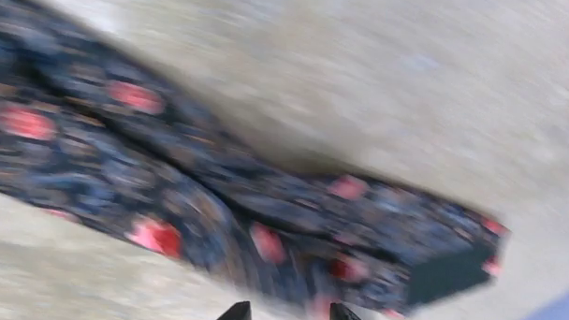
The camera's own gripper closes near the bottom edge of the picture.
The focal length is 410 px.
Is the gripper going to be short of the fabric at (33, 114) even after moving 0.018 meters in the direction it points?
yes

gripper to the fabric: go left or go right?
left

